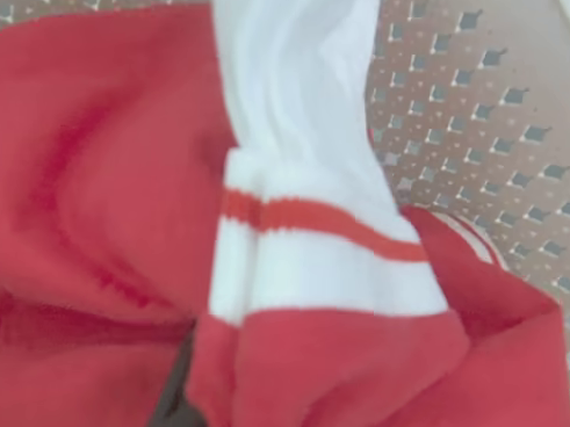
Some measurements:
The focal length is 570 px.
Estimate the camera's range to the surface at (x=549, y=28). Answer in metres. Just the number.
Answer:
0.146
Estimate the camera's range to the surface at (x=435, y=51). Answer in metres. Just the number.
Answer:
0.175
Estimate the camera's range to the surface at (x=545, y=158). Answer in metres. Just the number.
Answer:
0.162
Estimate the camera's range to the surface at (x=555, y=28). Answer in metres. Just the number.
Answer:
0.145
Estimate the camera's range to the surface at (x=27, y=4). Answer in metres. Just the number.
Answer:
0.177
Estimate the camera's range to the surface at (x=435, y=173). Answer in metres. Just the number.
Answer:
0.197
